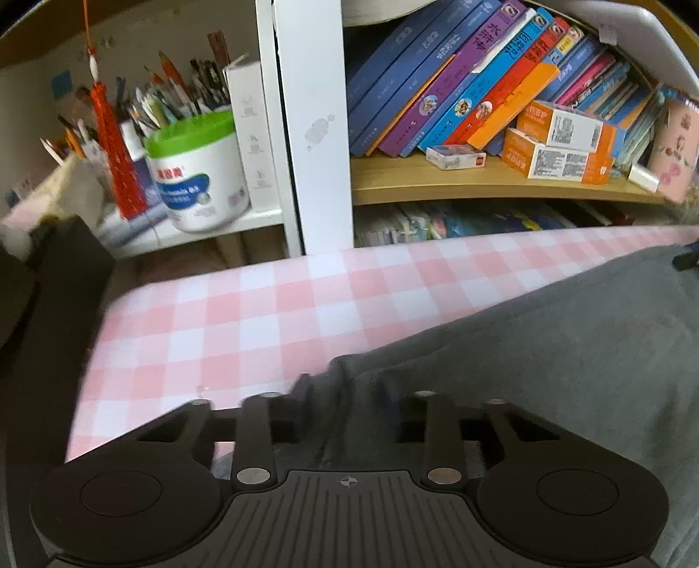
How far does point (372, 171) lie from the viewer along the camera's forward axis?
273 millimetres

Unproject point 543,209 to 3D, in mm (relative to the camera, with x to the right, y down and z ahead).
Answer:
(292, -138, 416)

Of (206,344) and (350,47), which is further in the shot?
(350,47)

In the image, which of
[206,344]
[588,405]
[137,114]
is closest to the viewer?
[588,405]

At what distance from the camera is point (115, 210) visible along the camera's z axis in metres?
0.287

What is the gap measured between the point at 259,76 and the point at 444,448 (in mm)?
268

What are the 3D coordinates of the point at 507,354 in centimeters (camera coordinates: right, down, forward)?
(8.9, 3.1, 16.8)

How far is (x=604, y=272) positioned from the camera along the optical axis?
0.216m

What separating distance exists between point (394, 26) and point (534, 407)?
1.027ft

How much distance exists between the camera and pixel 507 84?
25.2 centimetres

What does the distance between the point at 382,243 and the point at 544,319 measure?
18.5cm

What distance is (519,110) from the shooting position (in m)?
0.252

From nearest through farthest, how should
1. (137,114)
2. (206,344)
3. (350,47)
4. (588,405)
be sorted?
(588,405), (206,344), (350,47), (137,114)

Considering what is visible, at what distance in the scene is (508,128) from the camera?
28.0cm

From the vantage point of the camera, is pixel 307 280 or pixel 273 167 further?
pixel 273 167

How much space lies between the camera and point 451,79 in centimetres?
24.5

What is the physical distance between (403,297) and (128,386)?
19.2 cm

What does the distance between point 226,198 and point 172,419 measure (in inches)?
9.37

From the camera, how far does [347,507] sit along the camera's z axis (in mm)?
51

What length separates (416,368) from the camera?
0.159m

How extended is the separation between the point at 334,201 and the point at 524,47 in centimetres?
26.8

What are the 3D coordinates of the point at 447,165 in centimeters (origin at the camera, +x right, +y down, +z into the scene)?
(9.0, -12.5, 27.5)
